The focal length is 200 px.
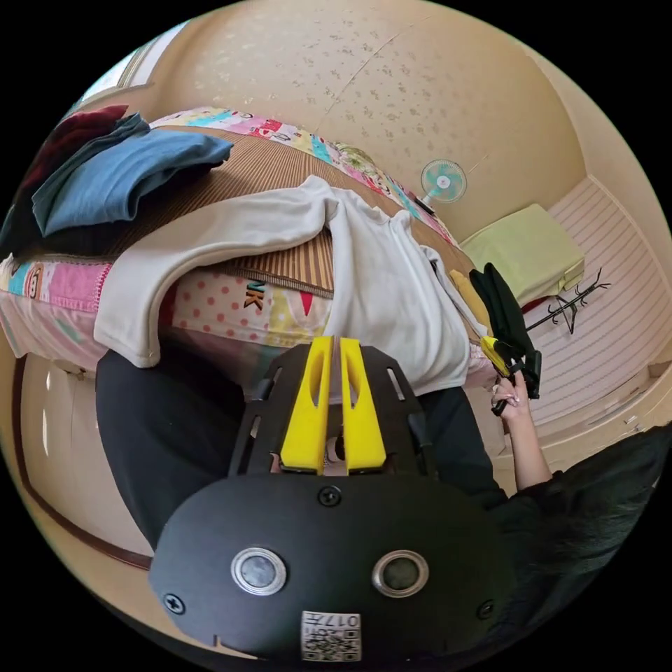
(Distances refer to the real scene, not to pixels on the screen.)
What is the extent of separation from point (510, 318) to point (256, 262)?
90.6 centimetres

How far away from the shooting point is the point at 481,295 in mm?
734

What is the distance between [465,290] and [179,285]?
97.2 cm

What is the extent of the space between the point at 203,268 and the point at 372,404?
0.248 meters

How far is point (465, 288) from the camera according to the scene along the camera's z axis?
767 mm

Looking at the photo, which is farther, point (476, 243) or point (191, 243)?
point (476, 243)

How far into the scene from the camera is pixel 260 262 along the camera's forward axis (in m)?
0.248

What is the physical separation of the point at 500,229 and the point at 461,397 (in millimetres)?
2427

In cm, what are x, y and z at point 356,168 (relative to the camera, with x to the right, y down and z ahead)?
(11.4, -110.0, 95.6)

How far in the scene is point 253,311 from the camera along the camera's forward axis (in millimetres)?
236

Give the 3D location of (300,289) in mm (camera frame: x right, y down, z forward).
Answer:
(-53, -74, 267)

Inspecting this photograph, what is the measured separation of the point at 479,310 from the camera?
2.386 feet

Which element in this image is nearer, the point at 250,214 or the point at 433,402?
the point at 250,214

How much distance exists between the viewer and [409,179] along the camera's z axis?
4.499 feet

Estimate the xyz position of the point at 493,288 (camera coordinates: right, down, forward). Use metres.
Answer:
(0.676, -0.235, 0.689)

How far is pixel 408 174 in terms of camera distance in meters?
1.328

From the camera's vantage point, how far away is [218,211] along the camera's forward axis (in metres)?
0.243

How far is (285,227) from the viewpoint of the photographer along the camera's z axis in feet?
0.979

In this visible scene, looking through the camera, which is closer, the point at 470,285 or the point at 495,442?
the point at 470,285

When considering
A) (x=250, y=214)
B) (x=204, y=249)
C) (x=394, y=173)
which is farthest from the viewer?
(x=394, y=173)

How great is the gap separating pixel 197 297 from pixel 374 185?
116.7cm

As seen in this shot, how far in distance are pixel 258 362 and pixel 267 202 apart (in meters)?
0.298

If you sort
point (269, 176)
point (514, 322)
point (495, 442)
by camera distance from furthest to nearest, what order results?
point (495, 442) > point (514, 322) > point (269, 176)
